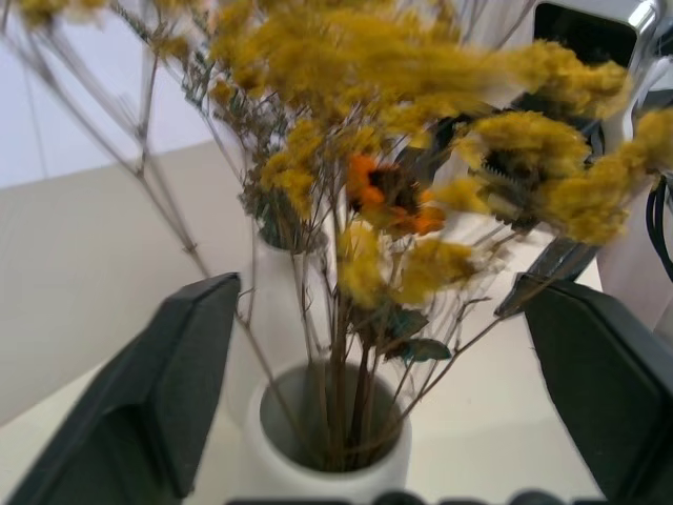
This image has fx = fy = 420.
Depth reading at the spot at pixel [344, 248], in millimeters? Roughly is fine. Tell me briefly.

Somewhere near 115 mm.

depth of the spot at pixel [457, 218]
[millimeters] Roughly is fine. Tell me briefly.

I'd say 99 mm.

What depth does the camera see the spot at pixel [16, 137] at, in millimeters? Roughly is fine. Tell me briefly.

Estimated at 557 mm.

What's the depth of the spot at pixel [306, 68] in this frame, in millimeters? Roughly is fine. Tell me briefly.

Roughly 93 mm from the viewpoint.

For this image, is the spot at pixel [440, 62] less than 60 mm away from the camera? True or false?

false

